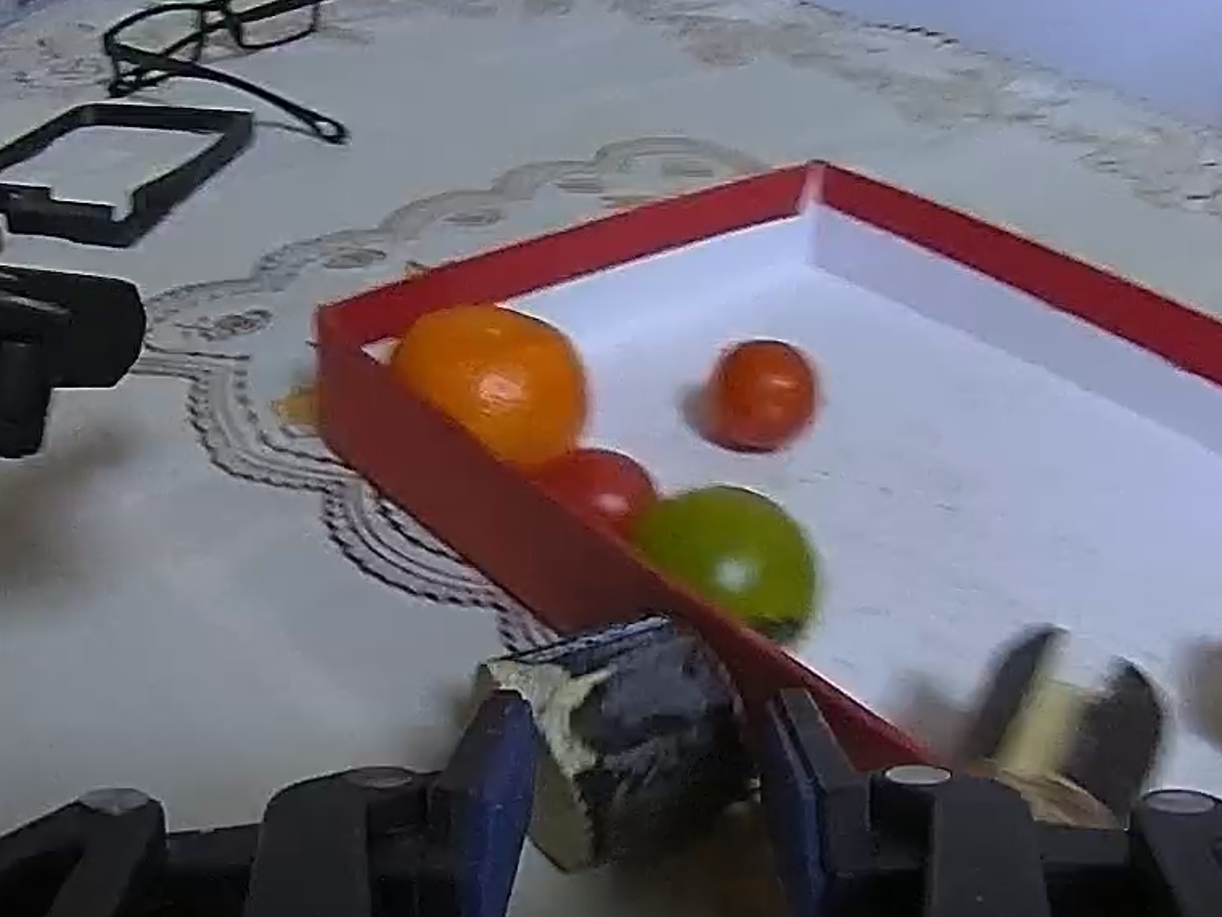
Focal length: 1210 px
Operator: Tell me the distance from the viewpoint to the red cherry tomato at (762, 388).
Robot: About 27.8 cm.
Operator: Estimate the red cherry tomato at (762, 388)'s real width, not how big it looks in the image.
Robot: About 2.6 cm.
